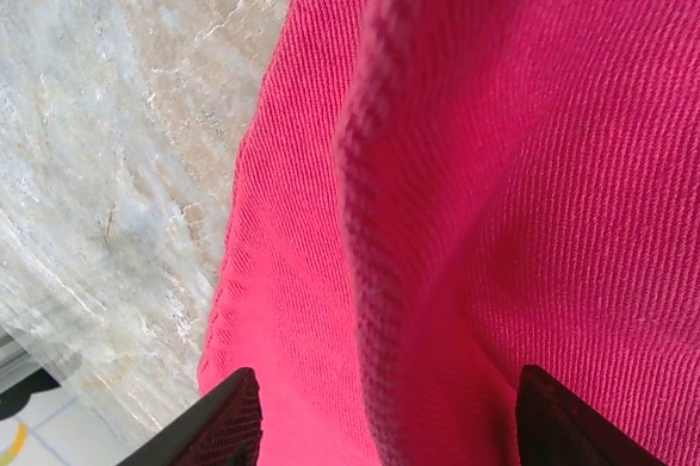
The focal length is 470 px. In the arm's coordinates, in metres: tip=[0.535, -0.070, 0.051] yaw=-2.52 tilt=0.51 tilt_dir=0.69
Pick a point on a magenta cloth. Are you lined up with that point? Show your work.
Magenta cloth: at (499, 167)
Going straight down, the gripper lands at: (387, 392)
Gap right in the picture ~ 0.010 m
Gap up in the picture ~ 0.041 m
Picture right, in the arm's axes = (cos(yaw), sin(yaw)) = (cos(-2.52), sin(-2.52)) = (-0.813, -0.582)
Picture up, in the arm's axes = (-sin(yaw), cos(yaw)) = (0.582, -0.813)
Move = gap right * picture right + gap up * picture up = 0.010 * (-0.813, -0.582) + 0.041 * (0.582, -0.813) = (0.016, -0.039) m
Target = tip + move = (0.535, -0.070) + (0.016, -0.039) = (0.551, -0.109) m
Distance to move = sqrt(0.016**2 + (-0.039)**2) = 0.042 m
Lined up (within 0.02 m)? 0.042 >= 0.02, so no
